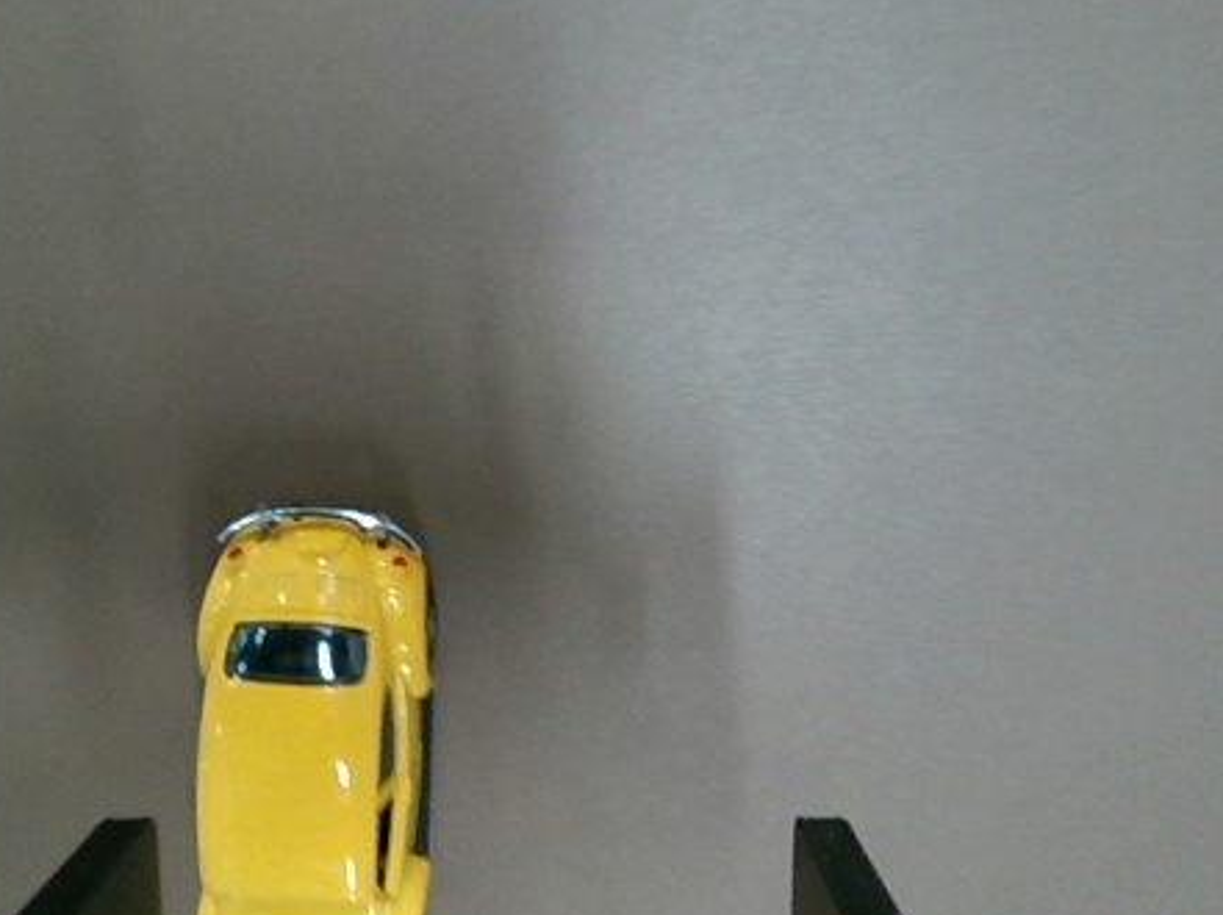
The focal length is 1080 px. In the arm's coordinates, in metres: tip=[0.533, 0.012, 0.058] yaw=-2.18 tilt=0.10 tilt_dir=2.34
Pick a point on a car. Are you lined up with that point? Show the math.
Car: pixel (320, 594)
Going straight down, the gripper lands at: (504, 667)
Error right in the picture ~ -0.032 m
Error up in the picture ~ 0.027 m
Picture right, in the arm's axes = (cos(yaw), sin(yaw)) = (cos(-2.18), sin(-2.18)) = (-0.572, -0.820)
Picture up, in the arm's axes = (-sin(yaw), cos(yaw)) = (0.820, -0.572)
Move = error right * picture right + error up * picture up = -0.032 * (-0.572, -0.820) + 0.027 * (0.820, -0.572) = (0.040, 0.011) m
Target = tip + move = (0.533, 0.012) + (0.040, 0.011) = (0.573, 0.023) m
Distance to move = sqrt(0.040**2 + 0.011**2) = 0.041 m
Lined up (within 0.02 m)? 0.041 >= 0.02, so no
